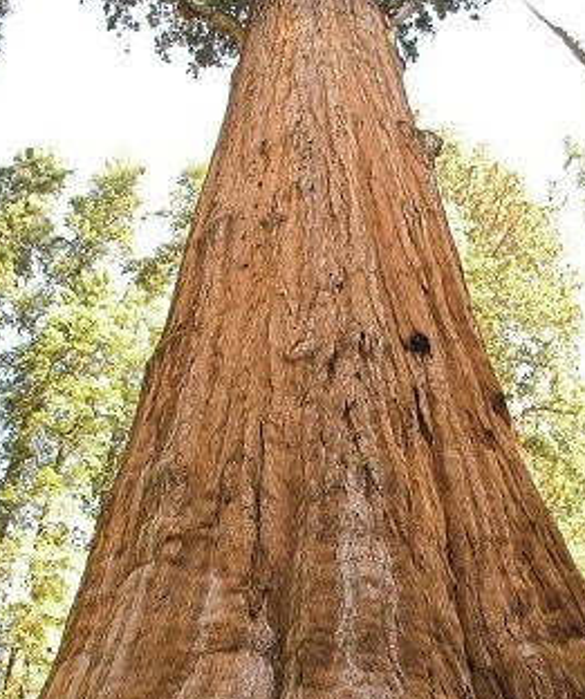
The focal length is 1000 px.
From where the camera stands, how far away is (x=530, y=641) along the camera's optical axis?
4717 mm

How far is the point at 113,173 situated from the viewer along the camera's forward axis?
21.3 meters

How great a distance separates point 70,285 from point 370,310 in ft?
47.9

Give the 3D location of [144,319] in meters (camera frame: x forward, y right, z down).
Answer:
(17.46, -2.54, -0.50)

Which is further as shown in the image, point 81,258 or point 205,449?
point 81,258

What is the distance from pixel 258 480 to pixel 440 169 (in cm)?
1591

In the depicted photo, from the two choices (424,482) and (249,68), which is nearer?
(424,482)

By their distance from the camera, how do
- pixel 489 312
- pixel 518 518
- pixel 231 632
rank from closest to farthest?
pixel 231 632 → pixel 518 518 → pixel 489 312

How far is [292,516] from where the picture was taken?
16.2ft

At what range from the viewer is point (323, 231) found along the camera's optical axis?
252 inches

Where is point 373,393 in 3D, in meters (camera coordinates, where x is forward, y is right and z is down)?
(5.37, 0.44, 0.24)

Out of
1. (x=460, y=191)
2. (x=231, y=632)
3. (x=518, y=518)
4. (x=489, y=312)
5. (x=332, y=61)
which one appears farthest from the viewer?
(x=460, y=191)

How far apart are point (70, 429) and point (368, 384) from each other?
37.8 ft

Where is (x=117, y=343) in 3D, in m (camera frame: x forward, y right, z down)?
(16.62, -2.86, -0.07)

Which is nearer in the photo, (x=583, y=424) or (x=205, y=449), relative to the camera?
(x=205, y=449)

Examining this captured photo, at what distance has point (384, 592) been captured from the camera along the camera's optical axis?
14.5 feet

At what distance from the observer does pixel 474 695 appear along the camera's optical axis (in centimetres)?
439

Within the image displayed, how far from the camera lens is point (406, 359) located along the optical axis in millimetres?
5766

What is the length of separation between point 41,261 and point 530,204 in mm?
10207

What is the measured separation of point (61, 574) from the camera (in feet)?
49.1

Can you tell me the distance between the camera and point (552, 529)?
5421 mm

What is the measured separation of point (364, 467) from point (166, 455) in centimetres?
112

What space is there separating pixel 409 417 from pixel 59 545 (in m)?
11.2
